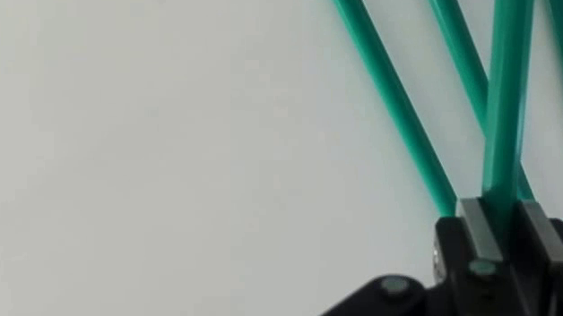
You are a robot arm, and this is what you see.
Prompt: dist the surface at (x=271, y=211) to the surface at (x=299, y=154) (inches)? Reply in plain English.
Response: Close to 1.1 inches.

Prompt: Please report the distance between the lens and the surface at (x=220, y=47). (in inches) Reply in plain English.
Response: About 9.0 inches from the camera.

Prompt: Is the surface at (x=556, y=48) nearer to the camera than the surface at (x=49, y=289), or the other way round? Reply in plain English.
Response: the surface at (x=556, y=48)

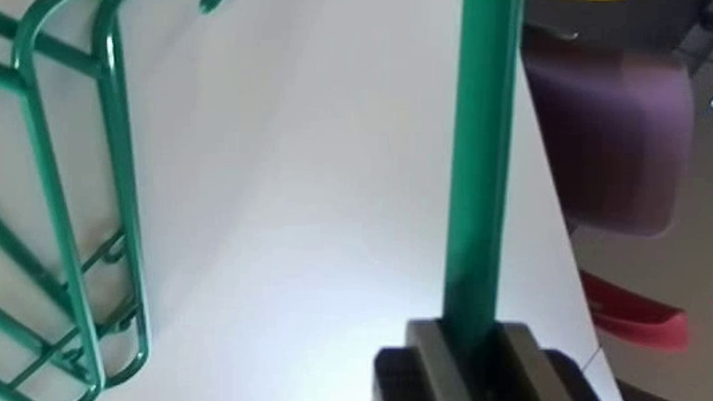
Prompt: dist the surface at (x=704, y=215) to the surface at (x=242, y=127) (inches)? Reply in plain English.
Response: Close to 139.1 inches.

Prompt: Please report the distance between the lens and the surface at (x=305, y=22). (in inches) Reply in plain English.
Response: About 21.2 inches from the camera.

Prompt: Is the surface at (x=406, y=122) nearer to the camera than the surface at (x=242, y=127), or the other way round? Reply in plain English.
Response: the surface at (x=242, y=127)

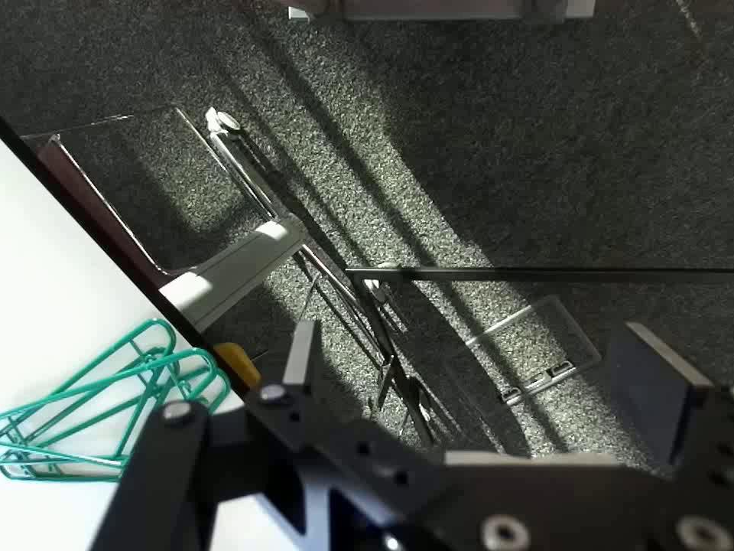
Prompt: dist the surface at (x=531, y=313) to the surface at (x=576, y=358) (inches)? Reply in plain English.
Response: Close to 6.3 inches.

Prompt: Please report the distance between the lens and the surface at (x=576, y=358). (in inches) Reply in plain English.
Response: About 51.5 inches from the camera.

Prompt: Is the surface at (x=115, y=269) nearer to the camera than the surface at (x=241, y=128), or the other way round? Reply in plain English.
Response: the surface at (x=115, y=269)

